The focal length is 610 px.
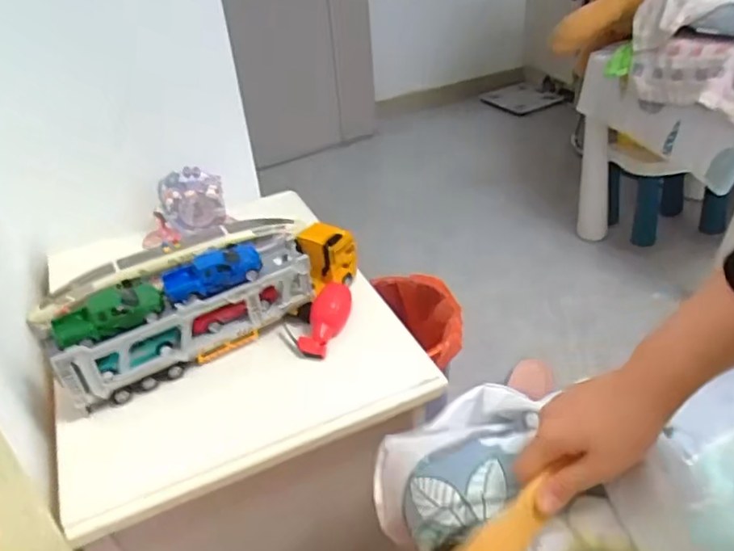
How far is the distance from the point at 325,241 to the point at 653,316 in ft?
3.627

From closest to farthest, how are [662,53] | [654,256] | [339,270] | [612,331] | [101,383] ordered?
1. [101,383]
2. [339,270]
3. [662,53]
4. [612,331]
5. [654,256]

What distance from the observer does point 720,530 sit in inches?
17.61

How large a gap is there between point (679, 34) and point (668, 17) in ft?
0.135

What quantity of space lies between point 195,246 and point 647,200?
57.52 inches

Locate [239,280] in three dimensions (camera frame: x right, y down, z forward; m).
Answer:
(-0.142, 0.006, 0.674)

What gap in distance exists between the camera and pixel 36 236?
1117mm

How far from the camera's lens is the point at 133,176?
1.115m

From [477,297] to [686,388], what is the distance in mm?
1312

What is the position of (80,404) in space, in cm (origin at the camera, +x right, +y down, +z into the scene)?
(-29.9, 13.4, 63.3)

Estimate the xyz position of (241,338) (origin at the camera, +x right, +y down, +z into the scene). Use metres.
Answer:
(-0.147, 0.073, 0.707)

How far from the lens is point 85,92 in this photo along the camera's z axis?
979mm

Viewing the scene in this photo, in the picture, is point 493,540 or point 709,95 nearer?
point 493,540

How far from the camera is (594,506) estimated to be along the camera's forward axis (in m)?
0.469

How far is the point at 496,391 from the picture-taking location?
0.682 metres

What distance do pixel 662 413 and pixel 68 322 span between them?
54.5 cm

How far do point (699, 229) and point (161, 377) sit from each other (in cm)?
172.0

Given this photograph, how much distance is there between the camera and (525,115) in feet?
9.193

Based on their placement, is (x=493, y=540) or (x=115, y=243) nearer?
(x=493, y=540)

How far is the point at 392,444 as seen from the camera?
1.996 feet

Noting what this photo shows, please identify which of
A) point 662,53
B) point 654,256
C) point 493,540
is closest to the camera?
point 493,540

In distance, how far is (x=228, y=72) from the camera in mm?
975

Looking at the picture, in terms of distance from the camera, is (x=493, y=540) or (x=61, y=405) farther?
(x=61, y=405)
